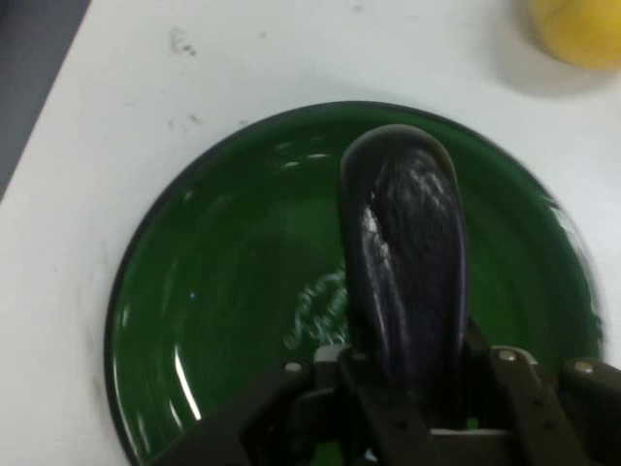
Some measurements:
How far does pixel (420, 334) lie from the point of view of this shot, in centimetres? 14.8 cm
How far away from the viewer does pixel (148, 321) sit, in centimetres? 28.5 cm
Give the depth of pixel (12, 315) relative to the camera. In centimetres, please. 30.7 cm
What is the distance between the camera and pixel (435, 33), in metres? 0.315 m
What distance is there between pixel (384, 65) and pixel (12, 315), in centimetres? 23.5 cm
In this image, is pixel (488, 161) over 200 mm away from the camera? Yes
